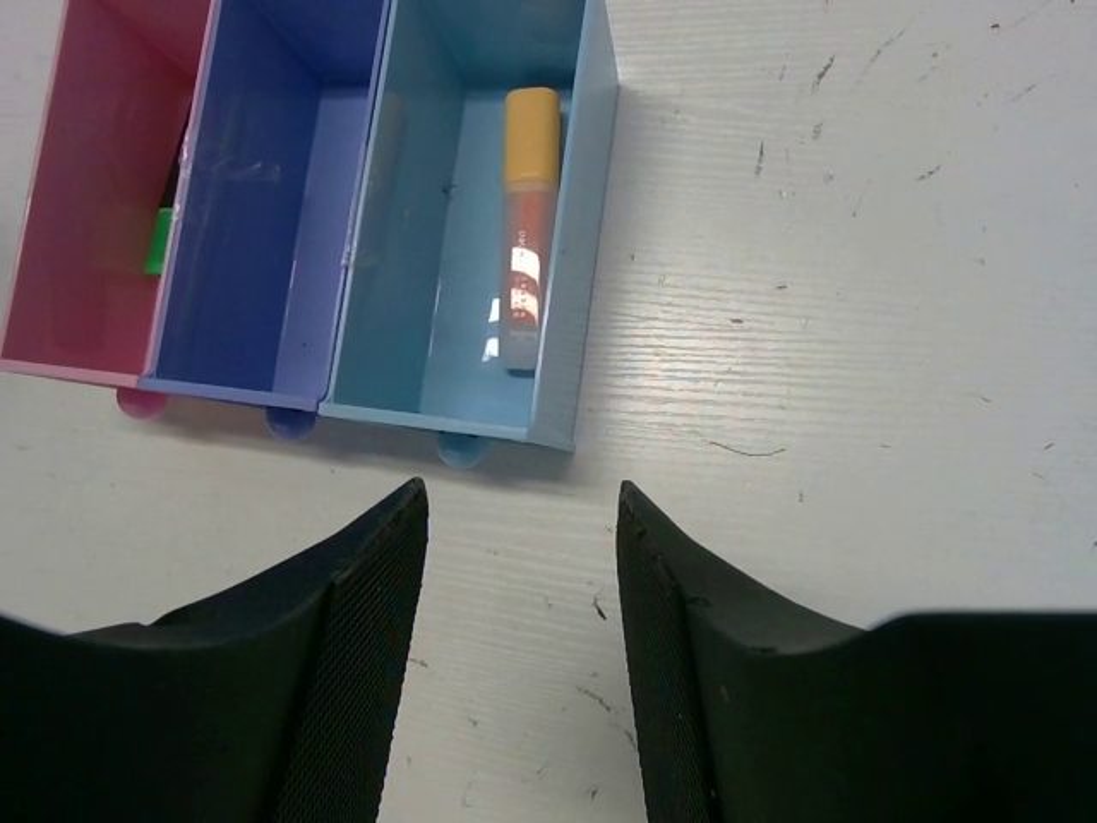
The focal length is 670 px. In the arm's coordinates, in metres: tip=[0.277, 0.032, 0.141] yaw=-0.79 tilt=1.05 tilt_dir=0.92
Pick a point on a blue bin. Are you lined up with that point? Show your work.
Blue bin: at (417, 350)
Where the gripper would land if lowered vertically: (604, 507)
Error right in the picture ≈ -0.078 m
Error up in the picture ≈ 0.065 m
Picture right, in the arm's axes = (cos(yaw), sin(yaw)) = (cos(-0.79), sin(-0.79)) = (0.704, -0.710)
Picture up, in the arm's axes = (-sin(yaw), cos(yaw)) = (0.710, 0.704)
Move = error right × picture right + error up × picture up = -0.078 × (0.704, -0.710) + 0.065 × (0.710, 0.704) = (-0.009, 0.101) m
Target = tip + move = (0.277, 0.032) + (-0.009, 0.101) = (0.268, 0.133) m
Length of the move = √((-0.009)² + 0.101²) = 0.101 m
Lined up (within 0.02 m)? 0.101 ≥ 0.02, so no
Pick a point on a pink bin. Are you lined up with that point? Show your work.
Pink bin: at (81, 312)
Where the gripper would land if lowered vertically: (604, 507)
Error right in the picture ≈ -0.226 m
Error up in the picture ≈ 0.082 m
Picture right, in the arm's axes = (cos(yaw), sin(yaw)) = (cos(-0.79), sin(-0.79)) = (0.704, -0.710)
Picture up, in the arm's axes = (-sin(yaw), cos(yaw)) = (0.710, 0.704)
Move = error right × picture right + error up × picture up = -0.226 × (0.704, -0.710) + 0.082 × (0.710, 0.704) = (-0.101, 0.218) m
Target = tip + move = (0.277, 0.032) + (-0.101, 0.218) = (0.176, 0.250) m
Length of the move = √((-0.101)² + 0.218²) = 0.240 m
Lined up (within 0.02 m)? 0.240 ≥ 0.02, so no
